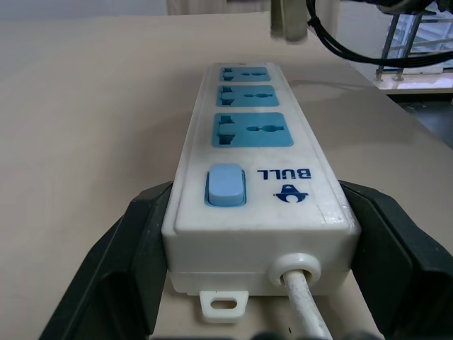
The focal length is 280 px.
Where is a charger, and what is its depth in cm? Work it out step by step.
Location: (260, 222)
Edge pixels: (176, 175), (357, 224)
Span in the image = sqrt((357 - 176)^2 + (224 - 175)^2) = 188 px
Real span: about 6.0 cm
Distance = focal length * real span / span in the image = 280 * 6.0 / 188 = 8.9 cm
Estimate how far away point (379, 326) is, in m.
0.071
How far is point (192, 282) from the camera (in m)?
0.090
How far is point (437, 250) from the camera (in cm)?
6.2
